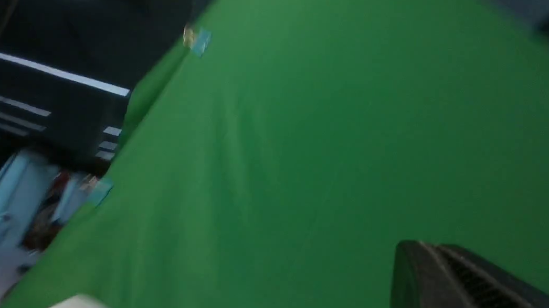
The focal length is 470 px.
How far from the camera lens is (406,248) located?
4.37 inches

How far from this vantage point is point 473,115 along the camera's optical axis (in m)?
0.446

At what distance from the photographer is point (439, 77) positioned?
1.498 ft

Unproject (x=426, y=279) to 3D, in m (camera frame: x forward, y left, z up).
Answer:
(0.095, -0.030, -0.025)

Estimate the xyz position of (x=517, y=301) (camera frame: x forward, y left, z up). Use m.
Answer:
(0.088, -0.044, -0.027)

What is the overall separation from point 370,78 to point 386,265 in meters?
0.174

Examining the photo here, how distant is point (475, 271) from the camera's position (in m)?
0.099

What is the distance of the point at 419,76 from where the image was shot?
0.455 m

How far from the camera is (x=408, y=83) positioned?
0.451 m

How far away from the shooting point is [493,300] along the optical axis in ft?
0.289

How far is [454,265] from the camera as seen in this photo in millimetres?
101

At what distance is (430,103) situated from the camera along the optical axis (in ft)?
1.462

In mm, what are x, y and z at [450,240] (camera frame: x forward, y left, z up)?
(399, -145, -71)
